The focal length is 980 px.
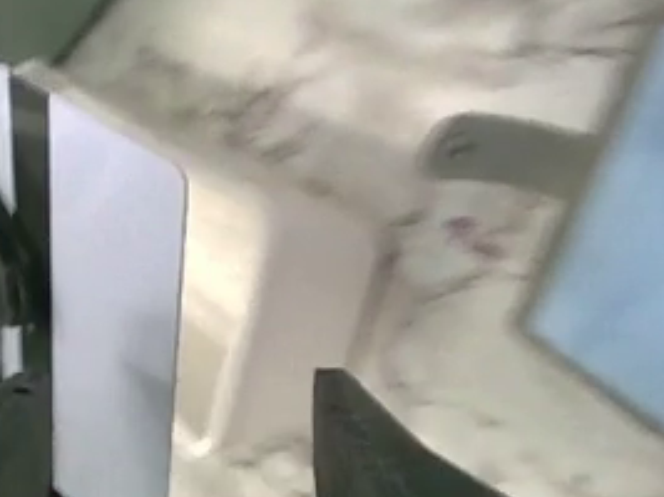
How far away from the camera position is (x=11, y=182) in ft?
0.57

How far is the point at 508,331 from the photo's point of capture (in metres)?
0.32

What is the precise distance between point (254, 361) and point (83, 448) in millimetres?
155

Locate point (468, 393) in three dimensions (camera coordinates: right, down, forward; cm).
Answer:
(4.5, 4.8, 33.0)

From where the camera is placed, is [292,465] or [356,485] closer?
[356,485]

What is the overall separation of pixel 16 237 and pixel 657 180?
173 mm

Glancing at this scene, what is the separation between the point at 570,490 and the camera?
0.29m

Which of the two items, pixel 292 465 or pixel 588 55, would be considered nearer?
pixel 588 55

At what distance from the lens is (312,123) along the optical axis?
40.9 cm

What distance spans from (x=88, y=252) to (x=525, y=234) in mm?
186

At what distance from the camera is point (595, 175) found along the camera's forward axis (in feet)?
0.96

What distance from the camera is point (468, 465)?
0.33m

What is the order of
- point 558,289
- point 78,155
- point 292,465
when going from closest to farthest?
point 78,155, point 558,289, point 292,465

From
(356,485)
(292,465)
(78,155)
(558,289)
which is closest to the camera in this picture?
(356,485)

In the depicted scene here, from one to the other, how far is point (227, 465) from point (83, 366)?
28.0cm

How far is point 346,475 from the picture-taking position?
4.41 inches

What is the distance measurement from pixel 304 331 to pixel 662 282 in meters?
0.13

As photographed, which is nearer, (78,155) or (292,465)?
(78,155)

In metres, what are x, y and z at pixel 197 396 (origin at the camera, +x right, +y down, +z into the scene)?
(-0.054, 0.059, 0.384)

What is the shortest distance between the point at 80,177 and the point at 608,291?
0.17m

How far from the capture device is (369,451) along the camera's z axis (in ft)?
0.35

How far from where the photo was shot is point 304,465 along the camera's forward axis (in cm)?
39.5

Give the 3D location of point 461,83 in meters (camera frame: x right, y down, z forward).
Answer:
(0.044, -0.057, 0.343)
